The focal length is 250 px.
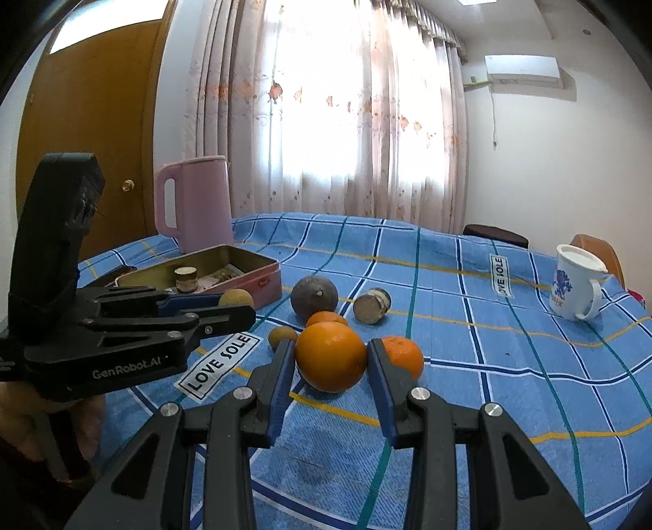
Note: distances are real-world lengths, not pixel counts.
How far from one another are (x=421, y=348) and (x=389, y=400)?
0.549 ft

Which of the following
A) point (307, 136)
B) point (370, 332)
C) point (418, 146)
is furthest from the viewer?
point (418, 146)

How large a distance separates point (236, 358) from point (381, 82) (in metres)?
1.765

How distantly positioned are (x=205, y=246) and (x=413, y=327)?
0.458 meters

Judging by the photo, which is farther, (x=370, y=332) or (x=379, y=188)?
(x=379, y=188)

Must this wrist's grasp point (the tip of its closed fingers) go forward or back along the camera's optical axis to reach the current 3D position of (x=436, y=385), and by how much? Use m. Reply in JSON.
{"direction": "forward", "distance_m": 0.049}

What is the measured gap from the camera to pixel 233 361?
20.4cm

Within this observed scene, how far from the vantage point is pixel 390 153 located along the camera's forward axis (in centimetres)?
149.4

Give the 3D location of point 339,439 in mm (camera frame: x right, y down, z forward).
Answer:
(7, 103, 139)

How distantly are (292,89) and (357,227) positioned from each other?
105.8 cm

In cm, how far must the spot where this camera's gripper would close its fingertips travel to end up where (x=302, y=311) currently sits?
13.0

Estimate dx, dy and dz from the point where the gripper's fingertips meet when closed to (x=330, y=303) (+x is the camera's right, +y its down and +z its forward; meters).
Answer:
(0.001, -0.013, 0.128)

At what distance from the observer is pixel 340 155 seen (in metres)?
1.345

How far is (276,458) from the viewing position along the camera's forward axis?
12.1 centimetres

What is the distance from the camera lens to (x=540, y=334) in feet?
0.731

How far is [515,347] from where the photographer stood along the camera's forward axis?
20.7 cm

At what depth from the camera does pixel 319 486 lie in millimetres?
106

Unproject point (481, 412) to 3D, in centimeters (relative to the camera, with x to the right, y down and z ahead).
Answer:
(5.0, 4.4, 6.3)

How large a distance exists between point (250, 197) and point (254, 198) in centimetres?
1.7

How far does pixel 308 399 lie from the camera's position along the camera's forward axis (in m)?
0.171

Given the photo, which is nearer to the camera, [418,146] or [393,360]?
[393,360]

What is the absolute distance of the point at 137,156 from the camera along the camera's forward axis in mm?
801

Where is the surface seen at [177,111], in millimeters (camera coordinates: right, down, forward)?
(-673, -754, 769)

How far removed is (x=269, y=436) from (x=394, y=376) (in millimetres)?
50

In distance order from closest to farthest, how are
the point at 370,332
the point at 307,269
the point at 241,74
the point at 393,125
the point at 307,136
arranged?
1. the point at 370,332
2. the point at 307,269
3. the point at 241,74
4. the point at 307,136
5. the point at 393,125

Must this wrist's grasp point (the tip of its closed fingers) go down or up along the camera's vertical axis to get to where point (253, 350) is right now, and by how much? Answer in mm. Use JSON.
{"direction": "down", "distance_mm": 29}
